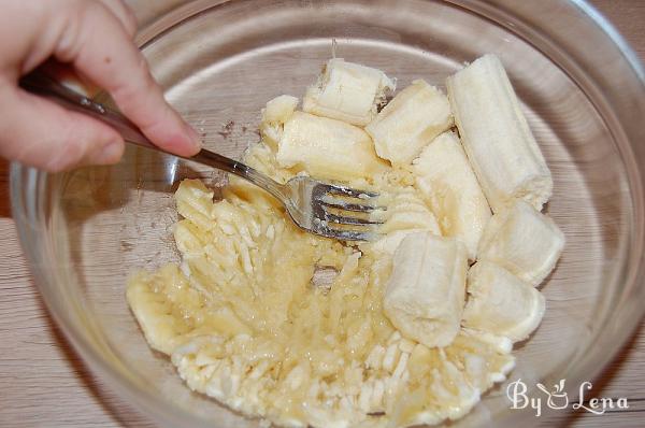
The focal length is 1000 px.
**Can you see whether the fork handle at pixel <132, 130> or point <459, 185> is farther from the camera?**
point <459, 185>

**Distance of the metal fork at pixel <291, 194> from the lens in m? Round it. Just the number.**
0.47

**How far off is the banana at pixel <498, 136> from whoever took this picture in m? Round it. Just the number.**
0.46

